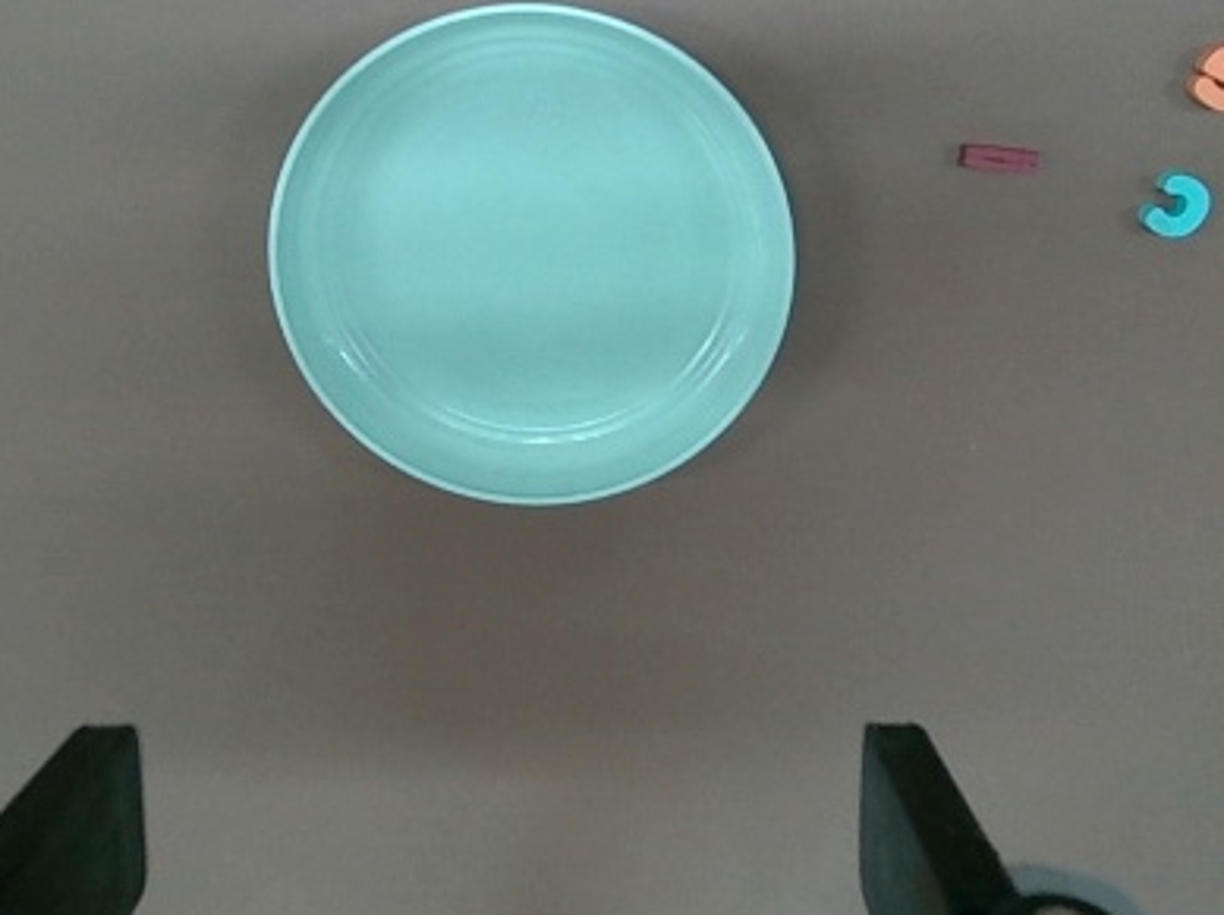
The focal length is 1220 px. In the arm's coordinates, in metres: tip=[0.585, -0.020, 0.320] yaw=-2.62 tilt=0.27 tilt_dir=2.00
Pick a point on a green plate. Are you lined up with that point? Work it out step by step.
Green plate: pixel (533, 246)
Where the gripper would land: (573, 156)
Gap right in the image: about -0.017 m
Gap up in the image: about -0.035 m
Image right, in the arm's axes = (cos(yaw), sin(yaw)) = (cos(-2.62), sin(-2.62)) = (-0.867, -0.498)
Image up, in the arm's axes = (-sin(yaw), cos(yaw)) = (0.498, -0.867)
Move = gap right * image right + gap up * image up = -0.017 * (-0.867, -0.498) + (-0.035) * (0.498, -0.867) = (-0.003, 0.039) m
Target = tip + move = (0.585, -0.020) + (-0.003, 0.039) = (0.582, 0.019) m
Distance to move = sqrt((-0.003)^2 + 0.039^2) = 0.039 m
Lined up (within 0.02 m)? 0.039 >= 0.02, so no
